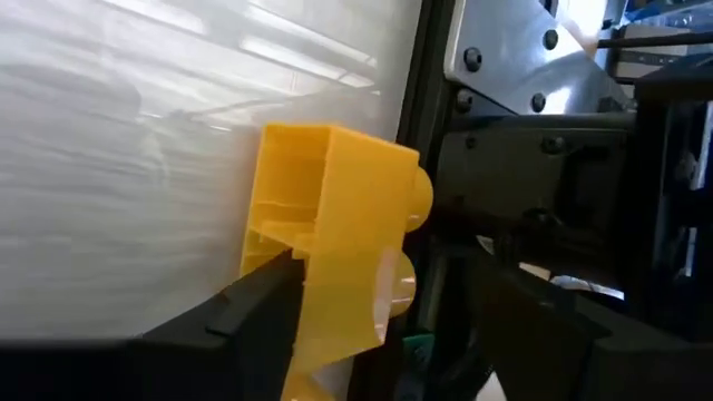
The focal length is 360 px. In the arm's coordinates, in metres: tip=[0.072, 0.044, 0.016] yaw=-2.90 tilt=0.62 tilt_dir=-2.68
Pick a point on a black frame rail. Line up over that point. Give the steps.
Black frame rail: pixel (407, 123)
Where the gripper would land: (388, 261)
Offset right in the picture ≈ 0.037 m
Offset up in the picture ≈ 0.040 m
Picture right, in the arm's axes = (cos(yaw), sin(yaw)) = (cos(-2.90), sin(-2.90)) = (-0.971, -0.239)
Picture up, in the arm's axes = (-sin(yaw), cos(yaw)) = (0.239, -0.971)
Move = offset right × picture right + offset up × picture up = 0.037 × (-0.971, -0.239) + 0.040 × (0.239, -0.971) = (-0.026, -0.048) m
Target = tip + move = (0.072, 0.044) + (-0.026, -0.048) = (0.046, -0.004) m
Distance to move = √((-0.026)² + (-0.048)²) = 0.055 m
Lined up before the move (within 0.02 m)? 0.055 ≥ 0.02, so no
